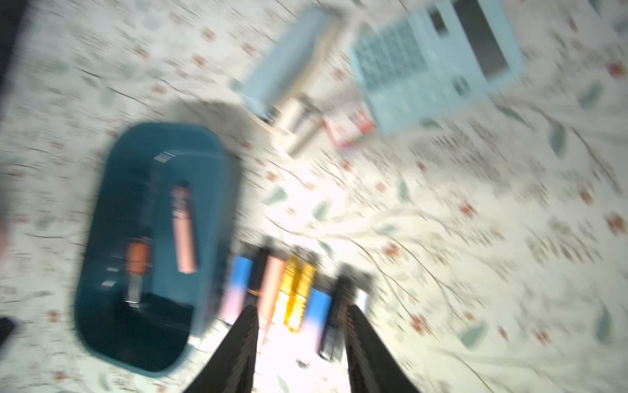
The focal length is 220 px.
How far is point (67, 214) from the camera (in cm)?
34.8
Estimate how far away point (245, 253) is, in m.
0.285
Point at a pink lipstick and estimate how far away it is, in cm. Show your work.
Pixel: (184, 231)
Opposite edges: (178, 186), (187, 273)
Apparent size = √((187 − 178)² + (273 − 186)²) = 87 px
Physical size ≈ 10.8 cm
Distance from the camera = focal length × physical size ÷ apparent size = 220 × 10.8 ÷ 87 = 27.3 cm
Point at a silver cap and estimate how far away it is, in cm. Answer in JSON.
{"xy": [135, 288], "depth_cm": 28.4}
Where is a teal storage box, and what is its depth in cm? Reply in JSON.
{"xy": [136, 190], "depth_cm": 29.0}
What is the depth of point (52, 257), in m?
0.342
